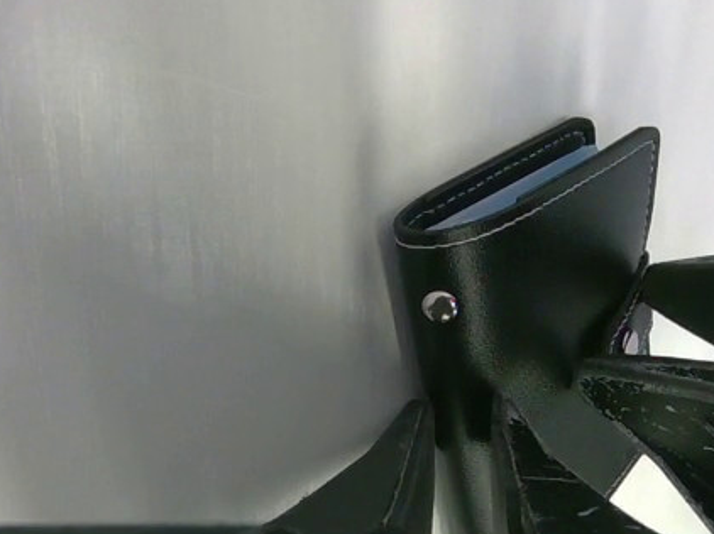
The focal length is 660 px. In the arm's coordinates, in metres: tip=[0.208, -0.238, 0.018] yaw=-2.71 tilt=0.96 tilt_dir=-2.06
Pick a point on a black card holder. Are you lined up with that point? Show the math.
Black card holder: at (533, 262)
Where the gripper would land if lowered vertically: (461, 415)
Gap right in the picture ≈ 0.011 m
Gap up in the picture ≈ 0.034 m
Picture right, in the arm's axes = (cos(yaw), sin(yaw)) = (cos(-2.71), sin(-2.71)) = (-0.908, -0.418)
Picture up, in the arm's axes = (-sin(yaw), cos(yaw)) = (0.418, -0.908)
Move = gap right * picture right + gap up * picture up = 0.011 * (-0.908, -0.418) + 0.034 * (0.418, -0.908) = (0.004, -0.035) m
New position = tip + move = (0.208, -0.238) + (0.004, -0.035) = (0.212, -0.273) m
Length of the move = sqrt(0.004^2 + (-0.035)^2) = 0.035 m
Lined up (within 0.02 m)? 0.035 >= 0.02, so no
